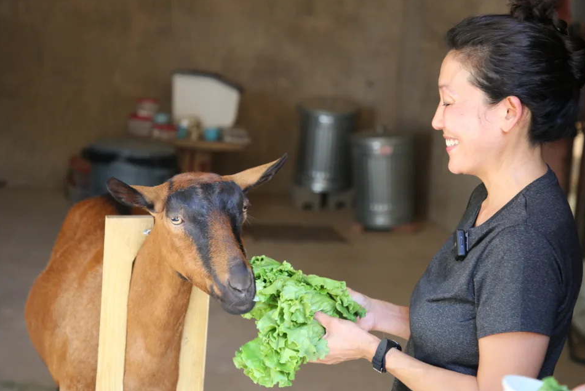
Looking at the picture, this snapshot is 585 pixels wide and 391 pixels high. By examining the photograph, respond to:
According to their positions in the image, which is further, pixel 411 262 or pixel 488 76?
pixel 411 262

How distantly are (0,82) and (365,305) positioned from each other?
7.07m

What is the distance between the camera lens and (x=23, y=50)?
26.3ft

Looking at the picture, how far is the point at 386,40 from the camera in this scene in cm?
869

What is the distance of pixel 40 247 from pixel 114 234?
4.34 m

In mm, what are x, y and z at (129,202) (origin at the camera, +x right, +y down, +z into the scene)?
(-487, 22, 2082)

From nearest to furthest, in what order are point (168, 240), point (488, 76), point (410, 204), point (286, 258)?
1. point (488, 76)
2. point (168, 240)
3. point (286, 258)
4. point (410, 204)

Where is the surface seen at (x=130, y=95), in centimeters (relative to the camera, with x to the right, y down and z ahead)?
(-193, -118, 827)

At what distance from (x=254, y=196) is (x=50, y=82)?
8.99 ft

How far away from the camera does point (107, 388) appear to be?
85.6 inches

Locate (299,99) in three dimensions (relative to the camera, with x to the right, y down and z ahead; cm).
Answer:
(8, -120, 865)

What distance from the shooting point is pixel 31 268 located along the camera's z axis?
5.63 meters

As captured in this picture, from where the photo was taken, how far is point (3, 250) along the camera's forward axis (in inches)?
237

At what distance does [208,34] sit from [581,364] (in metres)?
5.65

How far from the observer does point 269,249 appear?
255 inches

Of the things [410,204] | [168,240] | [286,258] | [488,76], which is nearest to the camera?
[488,76]

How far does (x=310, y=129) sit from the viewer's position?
25.9ft

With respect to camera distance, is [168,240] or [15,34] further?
[15,34]

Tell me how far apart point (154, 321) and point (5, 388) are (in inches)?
86.6

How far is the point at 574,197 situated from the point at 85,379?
452cm

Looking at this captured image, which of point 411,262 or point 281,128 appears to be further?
point 281,128

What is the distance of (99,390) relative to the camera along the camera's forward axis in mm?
2173

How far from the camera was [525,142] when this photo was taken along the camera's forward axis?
1.73 meters
